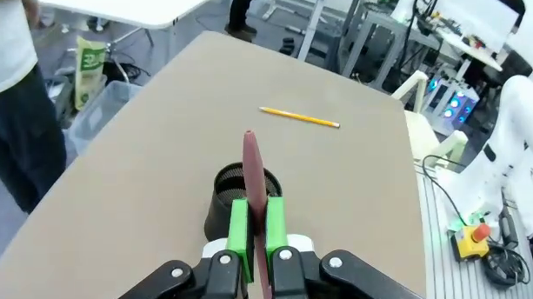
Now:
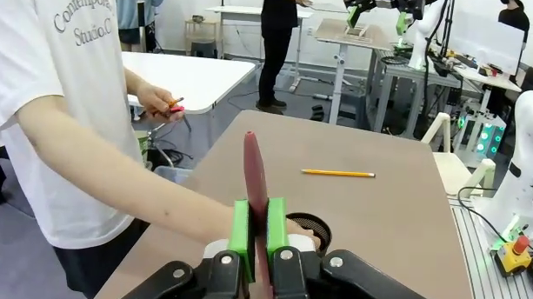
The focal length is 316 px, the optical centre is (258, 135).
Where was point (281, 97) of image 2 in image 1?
[252, 23]
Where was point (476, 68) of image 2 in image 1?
[460, 36]
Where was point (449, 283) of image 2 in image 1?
[404, 265]
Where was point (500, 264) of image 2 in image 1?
[455, 247]
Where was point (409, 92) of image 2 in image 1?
[386, 42]
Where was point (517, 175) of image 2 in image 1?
[491, 159]
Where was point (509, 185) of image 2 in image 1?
[481, 167]
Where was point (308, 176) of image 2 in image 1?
[267, 116]
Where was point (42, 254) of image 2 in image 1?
out of view
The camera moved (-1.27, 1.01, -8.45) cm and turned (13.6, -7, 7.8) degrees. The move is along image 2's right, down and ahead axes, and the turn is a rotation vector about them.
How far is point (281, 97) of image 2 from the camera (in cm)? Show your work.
Same point in image 1: (252, 23)
Lens distortion: small
Corrected for the turn = (252, 23) rotated by (-13.6, 7, -7.8) degrees = (281, 101)
Shift in y = 101 − 97 = 4 px, too small to triangulate
Depth ≈ 350.0 cm
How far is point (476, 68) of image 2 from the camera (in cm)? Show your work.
Same point in image 1: (460, 36)
Lens distortion: too large to triangulate
Depth ≈ 207.5 cm
